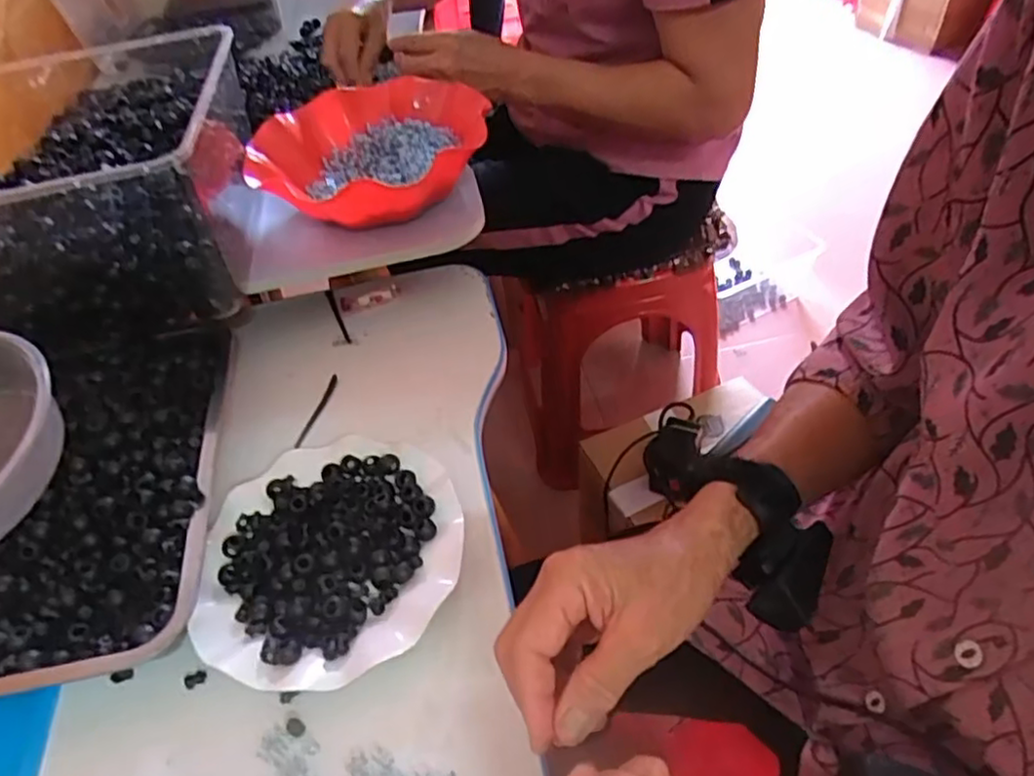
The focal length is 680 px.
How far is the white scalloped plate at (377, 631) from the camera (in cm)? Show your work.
Edge pixels: (202, 563), (461, 563)
Real size ≈ 17.8 cm
Size in the image = 461 - 202 = 259 px
Distance from the camera = focal length * real size / size in the image = 680 * 17.8 / 259 = 46.7 cm
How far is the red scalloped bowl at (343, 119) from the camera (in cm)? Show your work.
Edge pixels: (242, 175), (488, 133)
Real size ≈ 23.7 cm
Size in the image = sqrt((488 - 242)^2 + (175 - 133)^2) = 250 px
Distance from the camera = focal length * real size / size in the image = 680 * 23.7 / 250 = 64.5 cm
